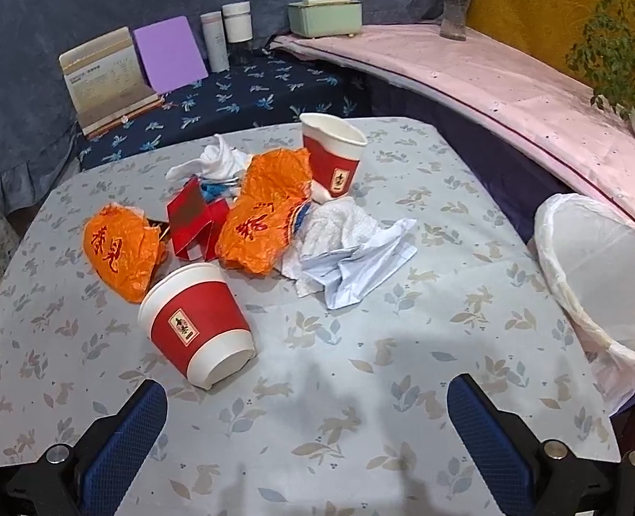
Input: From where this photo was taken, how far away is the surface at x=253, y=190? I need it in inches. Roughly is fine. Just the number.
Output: 14
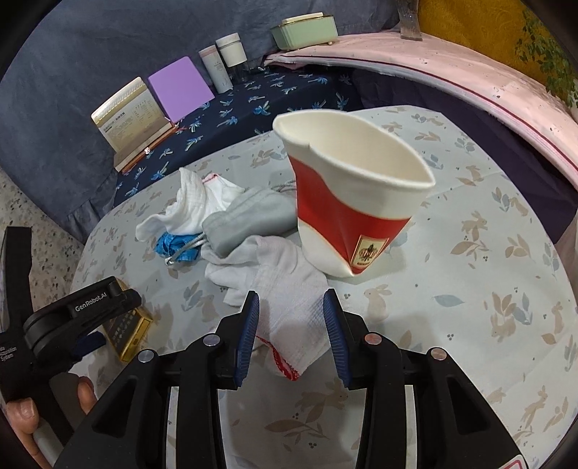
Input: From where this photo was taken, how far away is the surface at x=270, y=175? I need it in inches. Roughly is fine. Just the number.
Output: 9
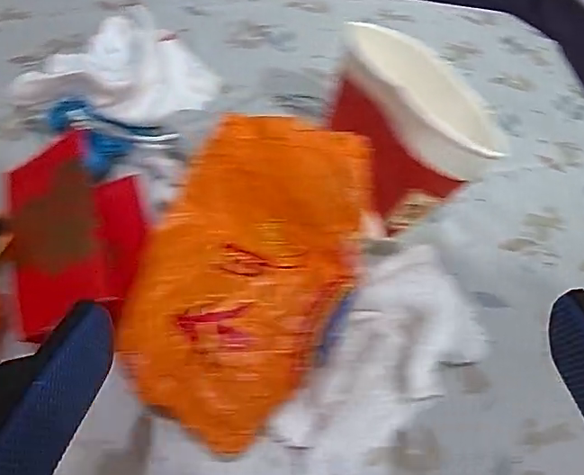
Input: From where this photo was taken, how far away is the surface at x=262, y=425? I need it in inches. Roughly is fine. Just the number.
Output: 8
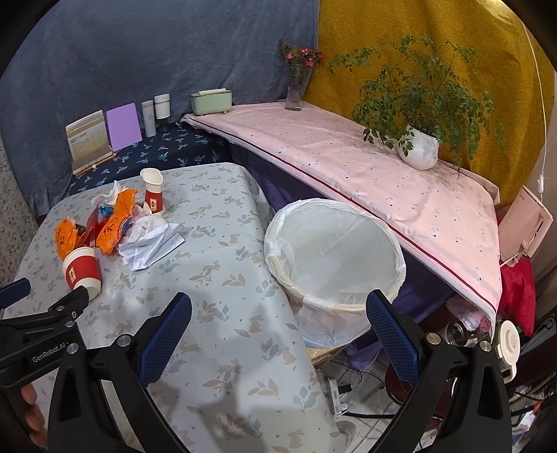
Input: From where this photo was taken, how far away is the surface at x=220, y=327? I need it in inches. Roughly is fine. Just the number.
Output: 10
